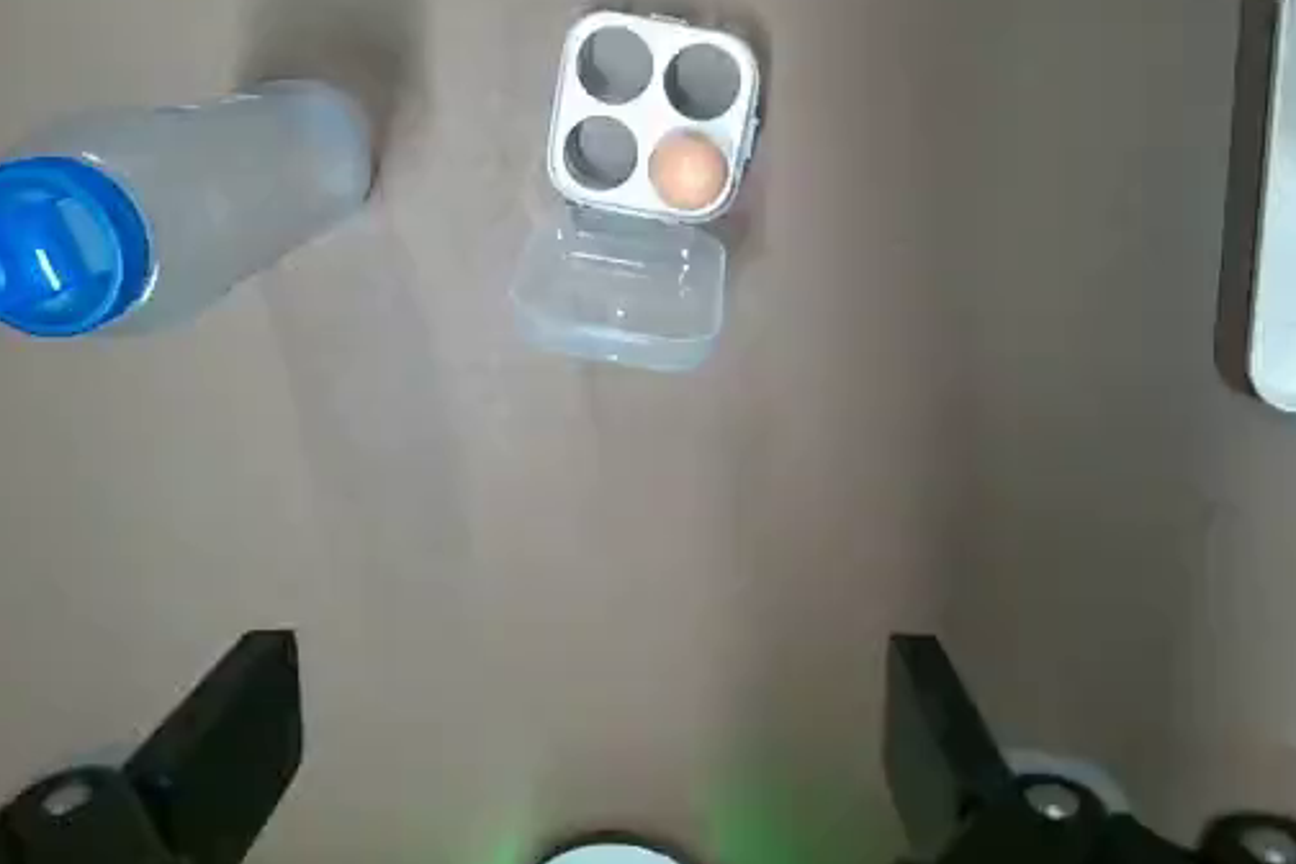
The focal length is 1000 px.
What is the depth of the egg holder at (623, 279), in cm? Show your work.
Real span ≈ 9.9 cm
Edge pixels: (548, 171), (727, 210)
Span in pixels = √((727 - 548)² + (210 - 171)²) = 183 px
Depth = focal length × real span / span in pixels = 1000 × 9.9 / 183 = 54.1 cm
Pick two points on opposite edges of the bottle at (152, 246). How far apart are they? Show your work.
Real span ≈ 8.5 cm
Edge pixels: (130, 110), (165, 321)
Span in pixels = √((165 - 130)² + (321 - 110)²) = 214 px
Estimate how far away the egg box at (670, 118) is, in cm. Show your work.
Real span ≈ 10.9 cm
Edge pixels: (553, 99), (753, 133)
Span in pixels = √((753 - 553)² + (133 - 99)²) = 203 px
Depth = focal length × real span / span in pixels = 1000 × 10.9 / 203 = 53.7 cm
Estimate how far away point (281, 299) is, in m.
0.601
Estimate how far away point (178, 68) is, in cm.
56.2
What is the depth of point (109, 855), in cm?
8.6
